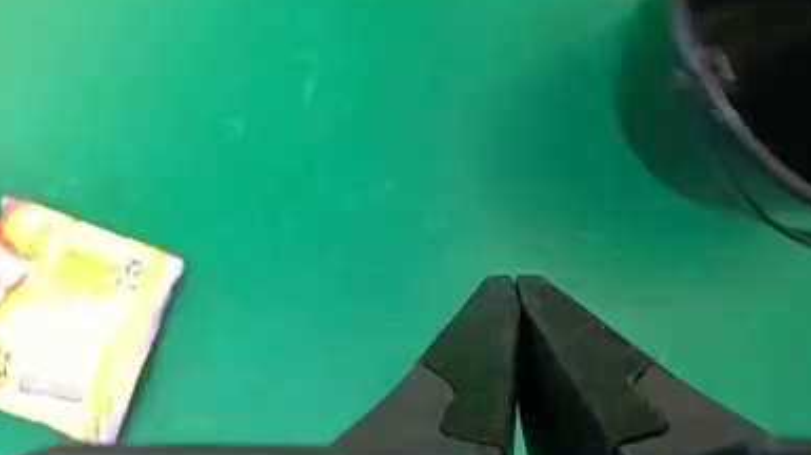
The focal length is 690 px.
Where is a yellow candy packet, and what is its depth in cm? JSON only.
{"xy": [47, 365], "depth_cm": 26.3}
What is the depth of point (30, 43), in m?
0.289
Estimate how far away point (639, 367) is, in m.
0.073
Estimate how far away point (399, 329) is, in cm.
28.1
